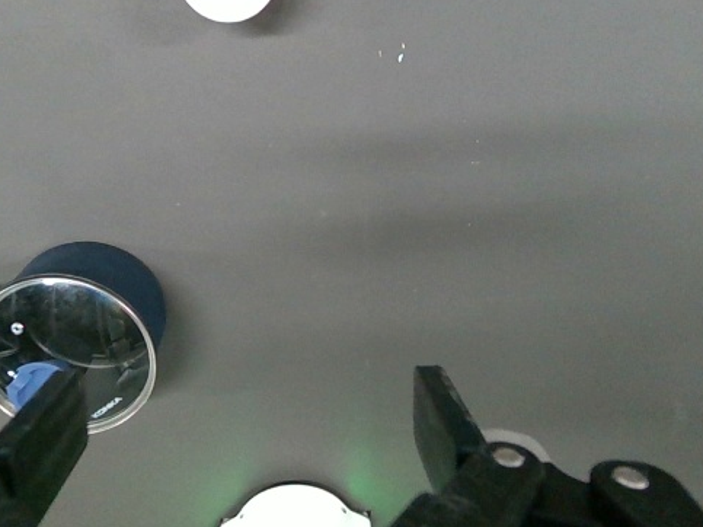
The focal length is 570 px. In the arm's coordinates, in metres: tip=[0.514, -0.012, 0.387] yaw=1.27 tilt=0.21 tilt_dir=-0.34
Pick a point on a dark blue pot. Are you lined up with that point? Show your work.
Dark blue pot: at (106, 278)
Where the gripper would land: (278, 136)
Gap right in the image ≈ -0.160 m
Gap up in the image ≈ -0.117 m
Image right, in the arm's axes = (cos(yaw), sin(yaw)) = (cos(1.27), sin(1.27)) = (0.296, 0.955)
Image up, in the arm's axes = (-sin(yaw), cos(yaw)) = (-0.955, 0.296)
Move = gap right × image right + gap up × image up = -0.160 × (0.296, 0.955) + (-0.117) × (-0.955, 0.296) = (0.064, -0.187) m
Target = tip + move = (0.514, -0.012) + (0.064, -0.187) = (0.578, -0.199) m
Length of the move = √(0.064² + (-0.187)²) = 0.198 m
Lined up (within 0.02 m)? 0.198 ≥ 0.02, so no
